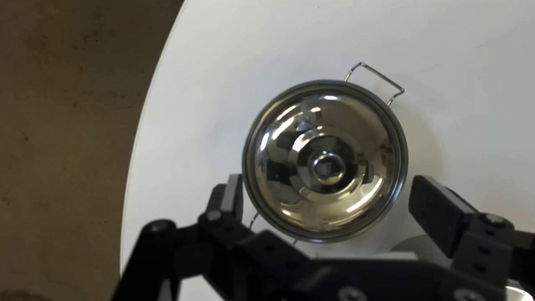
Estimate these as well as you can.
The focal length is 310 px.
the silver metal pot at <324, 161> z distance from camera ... 18 cm
